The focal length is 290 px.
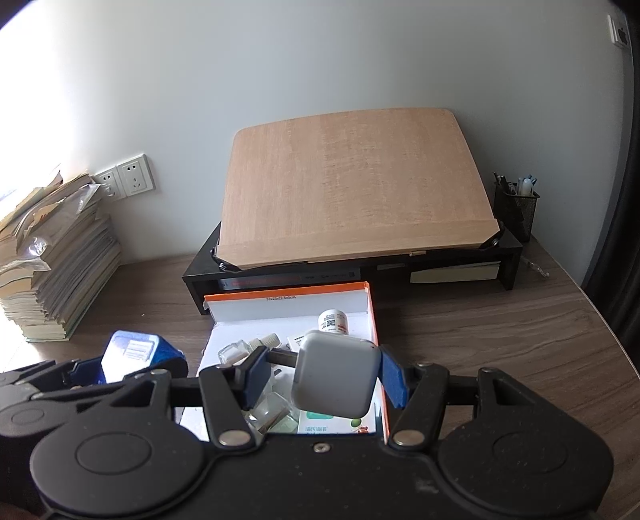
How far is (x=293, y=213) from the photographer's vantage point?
399 mm

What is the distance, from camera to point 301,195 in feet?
1.335

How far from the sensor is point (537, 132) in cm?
42.3

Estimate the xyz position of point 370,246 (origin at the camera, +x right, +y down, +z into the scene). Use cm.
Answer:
(5.7, -4.0, 35.1)

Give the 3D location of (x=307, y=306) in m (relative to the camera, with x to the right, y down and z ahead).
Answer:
(-0.020, 0.035, 0.393)

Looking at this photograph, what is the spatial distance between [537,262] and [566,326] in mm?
156

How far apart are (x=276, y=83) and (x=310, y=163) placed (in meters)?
0.171

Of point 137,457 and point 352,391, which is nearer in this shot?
point 137,457

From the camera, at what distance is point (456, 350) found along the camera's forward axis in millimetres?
321

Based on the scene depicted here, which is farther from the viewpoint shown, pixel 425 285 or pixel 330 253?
pixel 425 285

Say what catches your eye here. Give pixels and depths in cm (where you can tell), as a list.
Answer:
- capped vial (265, 340)
- white pill bottle (331, 320): 31.0 cm
- small glass bottle (232, 351)
- wooden board (352, 187): 39.9 cm
- mesh pen cup (513, 208)
- white charger (336, 376): 12.4 cm

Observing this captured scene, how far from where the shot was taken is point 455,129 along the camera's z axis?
41.0 cm

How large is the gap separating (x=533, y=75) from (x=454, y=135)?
25.3 centimetres

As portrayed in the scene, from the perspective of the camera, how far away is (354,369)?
0.406 feet

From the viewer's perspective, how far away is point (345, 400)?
0.400ft

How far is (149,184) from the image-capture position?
1.752 feet

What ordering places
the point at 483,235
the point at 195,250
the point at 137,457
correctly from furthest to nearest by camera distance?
1. the point at 195,250
2. the point at 483,235
3. the point at 137,457

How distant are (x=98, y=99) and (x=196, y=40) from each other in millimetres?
263
